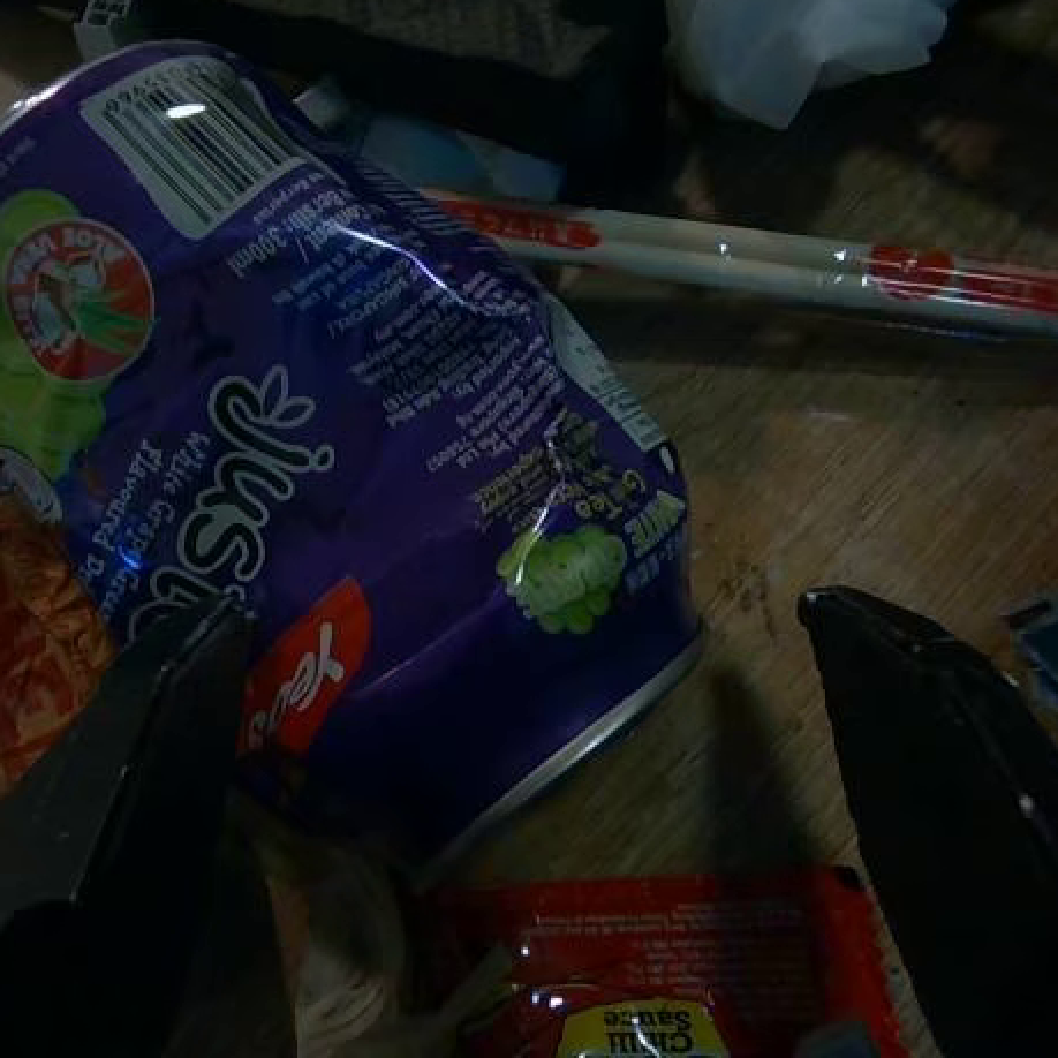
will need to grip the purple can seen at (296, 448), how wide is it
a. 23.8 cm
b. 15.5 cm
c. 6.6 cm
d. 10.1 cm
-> c
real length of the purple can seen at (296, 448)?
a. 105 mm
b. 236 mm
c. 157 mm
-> a
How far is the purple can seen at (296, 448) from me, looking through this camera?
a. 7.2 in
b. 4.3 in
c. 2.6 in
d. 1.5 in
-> b
